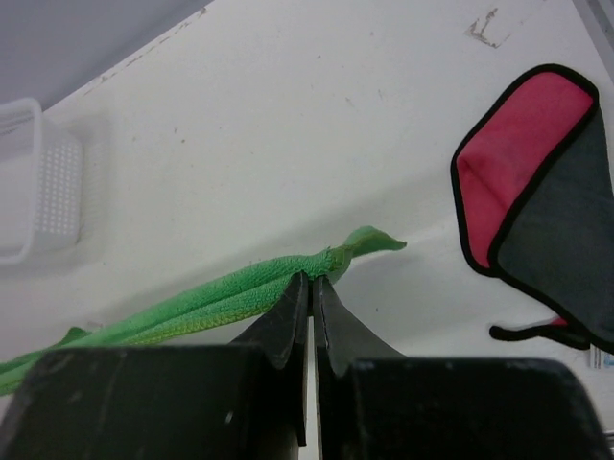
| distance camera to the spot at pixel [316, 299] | 115 millimeters. |
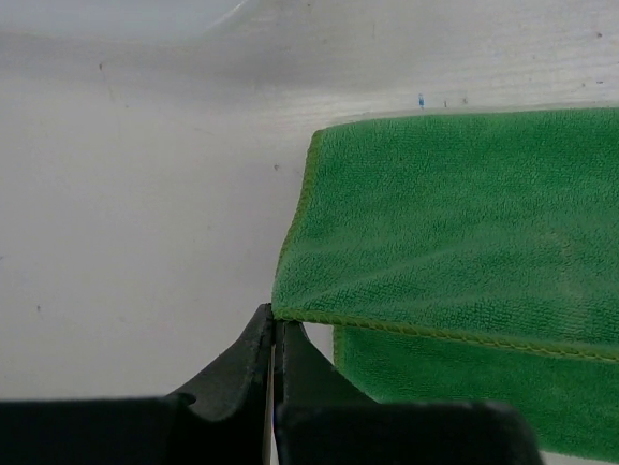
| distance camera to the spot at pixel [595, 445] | 179 millimeters. |
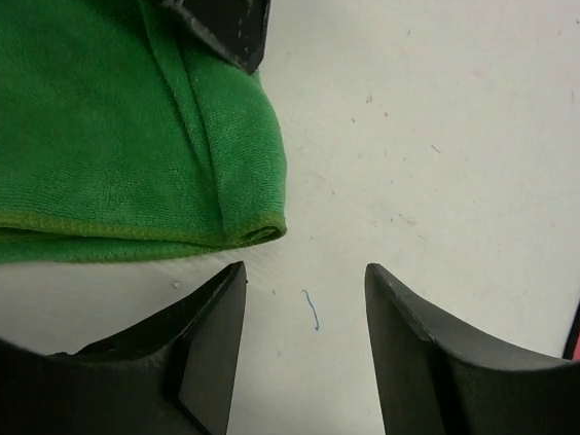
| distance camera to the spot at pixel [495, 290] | 295 millimeters. |
